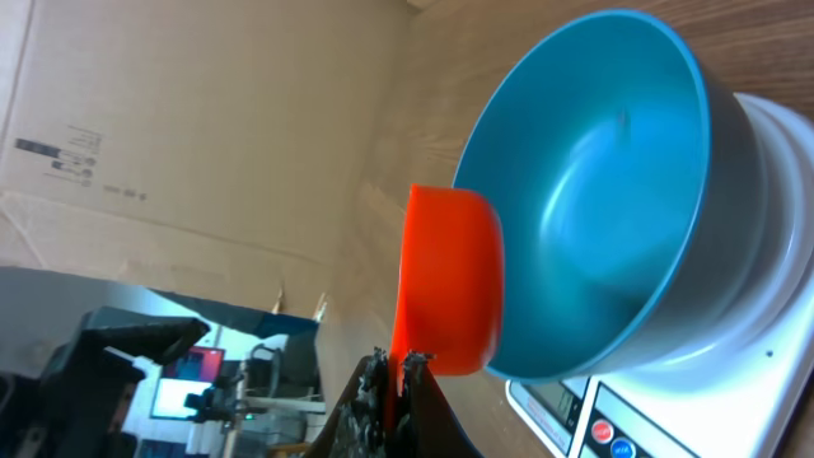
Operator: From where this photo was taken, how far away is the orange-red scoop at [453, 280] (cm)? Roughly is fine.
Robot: roughly 11 cm
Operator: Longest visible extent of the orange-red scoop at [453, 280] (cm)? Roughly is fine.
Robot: roughly 5 cm
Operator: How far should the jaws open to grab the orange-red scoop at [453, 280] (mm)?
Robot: roughly 29 mm
